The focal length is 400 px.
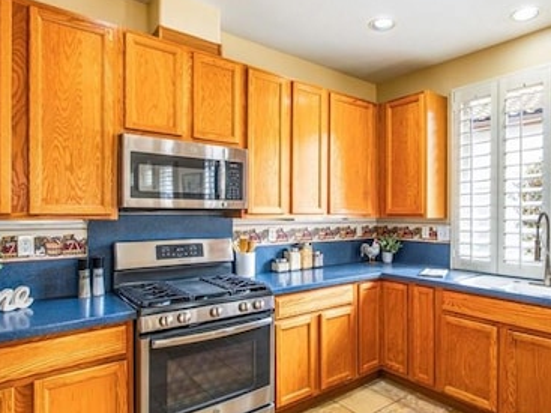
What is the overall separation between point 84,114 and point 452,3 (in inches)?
87.3

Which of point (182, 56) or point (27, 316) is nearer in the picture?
point (27, 316)

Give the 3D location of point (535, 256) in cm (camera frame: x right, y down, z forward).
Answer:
(174, 33, 246)

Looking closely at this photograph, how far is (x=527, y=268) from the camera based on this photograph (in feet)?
8.63

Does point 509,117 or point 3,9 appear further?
point 509,117

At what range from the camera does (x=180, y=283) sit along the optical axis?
2547 mm

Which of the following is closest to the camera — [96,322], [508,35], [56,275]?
[96,322]

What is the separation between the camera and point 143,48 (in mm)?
2354

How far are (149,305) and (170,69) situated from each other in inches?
52.7

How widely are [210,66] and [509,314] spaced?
2.38 meters

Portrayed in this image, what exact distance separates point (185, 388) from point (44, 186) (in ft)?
3.97

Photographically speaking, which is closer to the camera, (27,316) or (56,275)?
(27,316)

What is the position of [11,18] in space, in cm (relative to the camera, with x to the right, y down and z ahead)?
(-119, -86, 202)

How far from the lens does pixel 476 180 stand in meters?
2.96

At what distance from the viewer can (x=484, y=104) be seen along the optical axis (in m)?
2.96

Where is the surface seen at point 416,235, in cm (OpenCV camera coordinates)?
(130, 26, 349)

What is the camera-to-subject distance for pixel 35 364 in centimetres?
178

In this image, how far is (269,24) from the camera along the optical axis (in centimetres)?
286

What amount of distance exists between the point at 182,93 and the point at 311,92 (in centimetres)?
106

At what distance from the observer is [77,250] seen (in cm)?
239

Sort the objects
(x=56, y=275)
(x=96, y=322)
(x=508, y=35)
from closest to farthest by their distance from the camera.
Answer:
(x=96, y=322), (x=56, y=275), (x=508, y=35)

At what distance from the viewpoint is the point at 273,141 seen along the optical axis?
9.44ft

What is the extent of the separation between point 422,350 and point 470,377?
38cm
